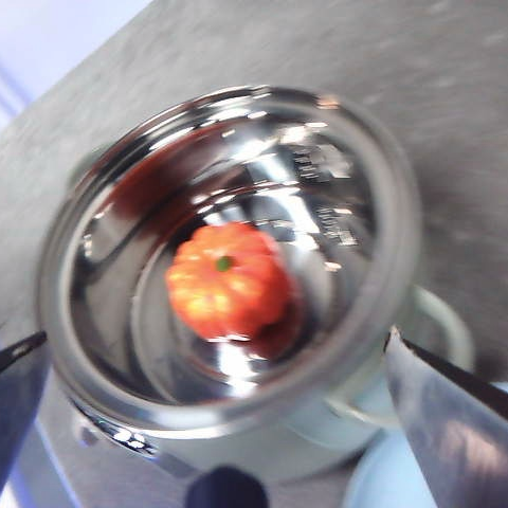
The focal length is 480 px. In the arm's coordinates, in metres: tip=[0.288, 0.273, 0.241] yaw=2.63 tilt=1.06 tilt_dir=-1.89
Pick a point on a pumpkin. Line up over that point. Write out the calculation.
Pumpkin: at (227, 278)
Spot straight below the gripper: (328, 500)
Offset right in the image ≈ -0.034 m
Offset up in the image ≈ 0.107 m
Image right, in the arm's axes = (cos(yaw), sin(yaw)) = (cos(2.63), sin(2.63)) = (-0.872, 0.490)
Image up, in the arm's axes = (-sin(yaw), cos(yaw)) = (-0.490, -0.872)
Move = offset right * image right + offset up * image up = -0.034 * (-0.872, 0.490) + 0.107 * (-0.490, -0.872) = (-0.023, -0.110) m
Target = tip + move = (0.288, 0.273) + (-0.023, -0.110) = (0.265, 0.163) m
Length of the move = sqrt((-0.023)^2 + (-0.110)^2) = 0.112 m
Lined up already (within 0.02 m)? 0.112 >= 0.02, so no
